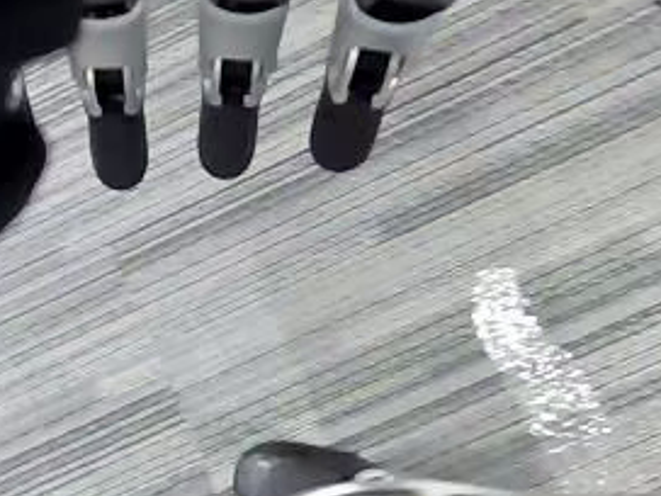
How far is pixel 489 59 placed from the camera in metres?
0.641

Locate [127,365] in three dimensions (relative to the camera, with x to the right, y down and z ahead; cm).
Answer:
(-16.5, 9.6, 58.1)

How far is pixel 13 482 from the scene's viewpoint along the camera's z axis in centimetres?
55.9

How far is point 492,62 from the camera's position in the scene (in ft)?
2.102

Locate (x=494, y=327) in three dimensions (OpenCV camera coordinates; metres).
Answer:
(0.119, 0.059, 0.589)

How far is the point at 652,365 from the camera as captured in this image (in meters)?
0.584

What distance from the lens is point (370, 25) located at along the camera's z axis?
13.4cm

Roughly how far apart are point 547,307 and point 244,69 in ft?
1.579

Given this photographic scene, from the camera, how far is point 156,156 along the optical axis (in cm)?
62.6

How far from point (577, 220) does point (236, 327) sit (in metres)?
0.271

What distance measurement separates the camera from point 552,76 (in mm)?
637

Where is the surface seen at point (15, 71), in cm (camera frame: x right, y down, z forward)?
(-3.2, -1.8, 7.1)

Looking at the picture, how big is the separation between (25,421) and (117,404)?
3.16 inches

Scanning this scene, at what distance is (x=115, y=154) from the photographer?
0.555ft

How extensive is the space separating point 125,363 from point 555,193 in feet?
1.189

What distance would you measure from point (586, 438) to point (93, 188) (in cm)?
43.0

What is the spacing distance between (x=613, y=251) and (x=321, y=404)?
0.245 m

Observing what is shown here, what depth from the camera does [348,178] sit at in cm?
61.8
